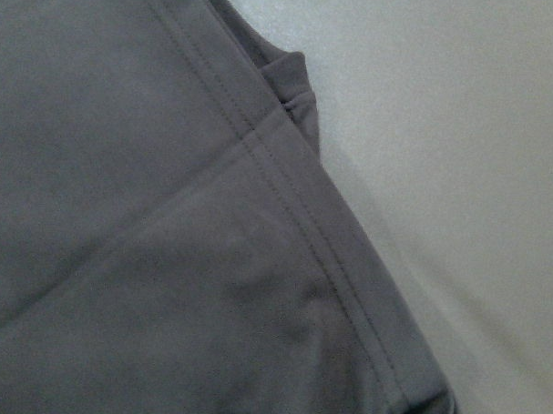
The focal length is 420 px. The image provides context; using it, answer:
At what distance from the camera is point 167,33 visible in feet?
0.619

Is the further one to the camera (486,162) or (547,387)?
(486,162)

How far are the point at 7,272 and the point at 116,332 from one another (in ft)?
0.170

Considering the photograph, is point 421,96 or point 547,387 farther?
point 421,96

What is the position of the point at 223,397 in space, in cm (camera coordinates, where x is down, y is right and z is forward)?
(7.0, -1.9, 15.4)

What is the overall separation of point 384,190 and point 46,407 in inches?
5.96

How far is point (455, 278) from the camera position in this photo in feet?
0.514

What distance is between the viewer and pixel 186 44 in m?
0.187

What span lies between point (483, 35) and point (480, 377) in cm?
13.8

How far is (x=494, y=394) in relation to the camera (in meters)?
0.147

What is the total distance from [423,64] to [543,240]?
0.280ft

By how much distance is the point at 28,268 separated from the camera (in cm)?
16.8

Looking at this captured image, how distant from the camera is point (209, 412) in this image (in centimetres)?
15.3

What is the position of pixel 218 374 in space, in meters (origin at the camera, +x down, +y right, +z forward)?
(0.062, -0.022, 0.155)

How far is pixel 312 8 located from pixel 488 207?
0.113 metres

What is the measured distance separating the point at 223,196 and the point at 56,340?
0.277 ft

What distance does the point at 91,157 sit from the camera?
0.177 metres

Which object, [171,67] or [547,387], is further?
[171,67]

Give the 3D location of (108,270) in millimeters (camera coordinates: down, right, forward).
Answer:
(25, -66, 166)

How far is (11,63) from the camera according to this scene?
0.191 meters

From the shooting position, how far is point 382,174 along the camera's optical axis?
0.168 metres
